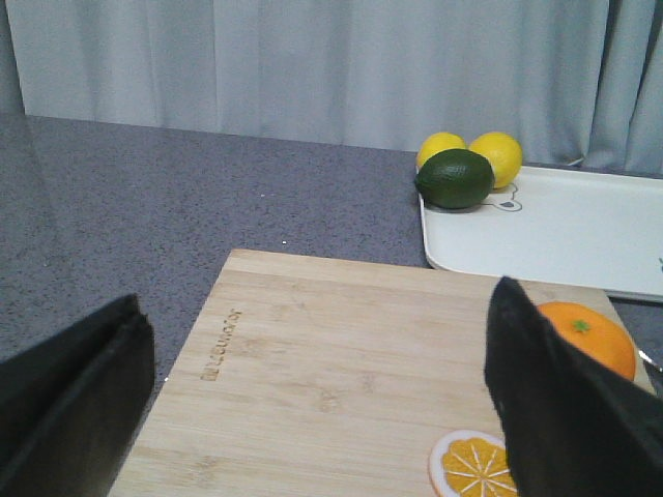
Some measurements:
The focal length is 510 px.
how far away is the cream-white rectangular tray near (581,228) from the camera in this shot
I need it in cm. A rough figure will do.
Looks like 56 cm.
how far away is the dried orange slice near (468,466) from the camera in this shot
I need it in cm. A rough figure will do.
Looks like 28 cm.
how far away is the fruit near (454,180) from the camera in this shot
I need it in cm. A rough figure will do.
Looks like 55 cm.
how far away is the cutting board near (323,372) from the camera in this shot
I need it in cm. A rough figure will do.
Looks like 34 cm.
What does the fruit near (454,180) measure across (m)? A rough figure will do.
Probably around 0.08 m.
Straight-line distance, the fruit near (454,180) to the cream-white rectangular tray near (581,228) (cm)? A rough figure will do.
15 cm or so.
